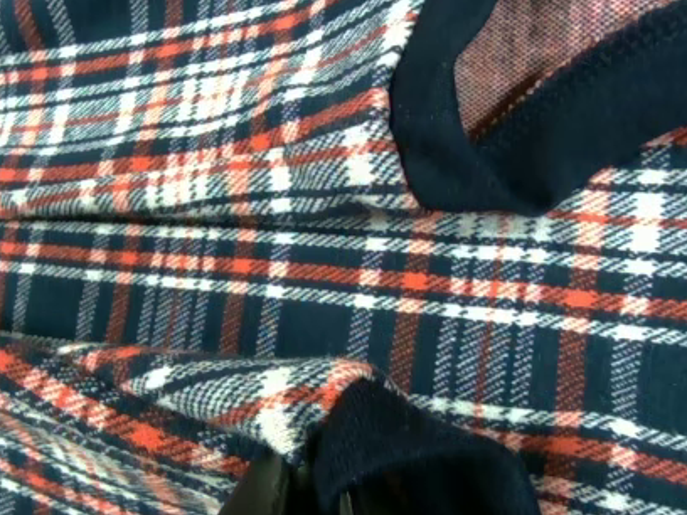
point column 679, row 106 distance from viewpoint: 12 cm
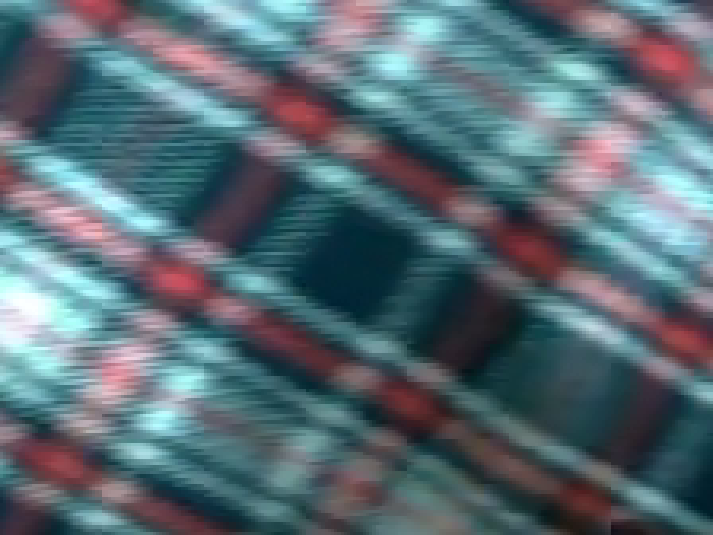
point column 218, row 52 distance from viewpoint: 16 cm
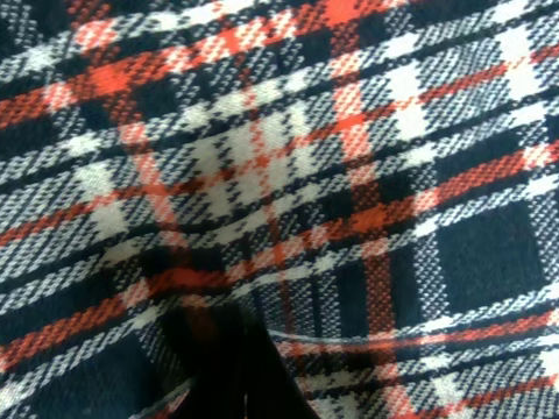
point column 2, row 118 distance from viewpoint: 7 cm
